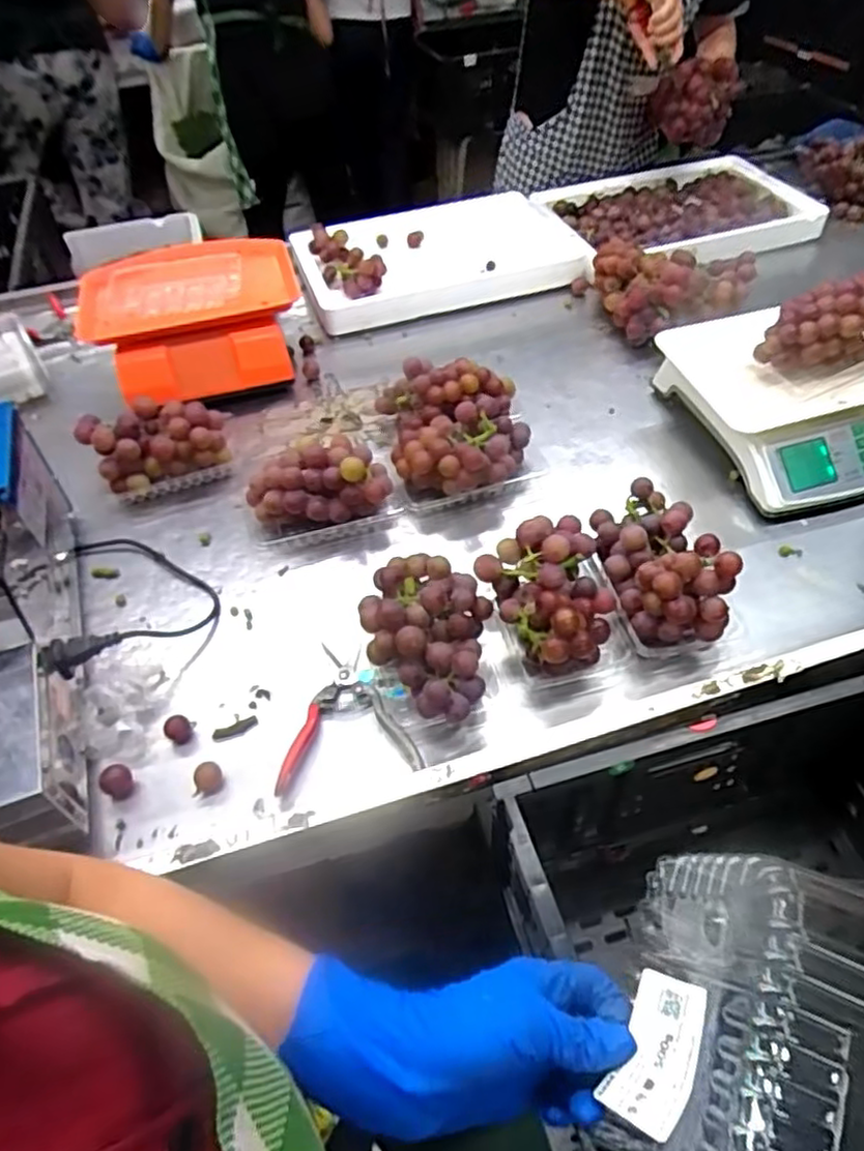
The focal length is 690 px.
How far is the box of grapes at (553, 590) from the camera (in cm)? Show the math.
Edges: (520, 523), (595, 670)
Actual size ~ 16.2 cm
Apparent size = sqrt((595 - 520)**2 + (670 - 523)**2) = 165 px
Distance from the camera = focal length * actual size / apparent size = 690 * 16.2 / 165 = 67.7 cm
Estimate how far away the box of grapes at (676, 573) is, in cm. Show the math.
Edges: (637, 478), (710, 644)
Actual size ~ 18.2 cm
Apparent size = sqrt((710 - 637)**2 + (644 - 478)**2) = 181 px
Distance from the camera = focal length * actual size / apparent size = 690 * 18.2 / 181 = 69.4 cm
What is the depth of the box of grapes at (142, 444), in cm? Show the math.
Edges: (96, 454), (225, 420)
Actual size ~ 16.7 cm
Apparent size = sqrt((225 - 96)**2 + (454 - 420)**2) = 133 px
Distance from the camera = focal length * actual size / apparent size = 690 * 16.7 / 133 = 86.6 cm
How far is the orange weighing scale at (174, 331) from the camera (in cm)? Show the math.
Edges: (77, 297), (300, 297)
Actual size ~ 31.9 cm
Apparent size = 300 - 77 = 223 px
Distance from the camera = focal length * actual size / apparent size = 690 * 31.9 / 223 = 98.7 cm
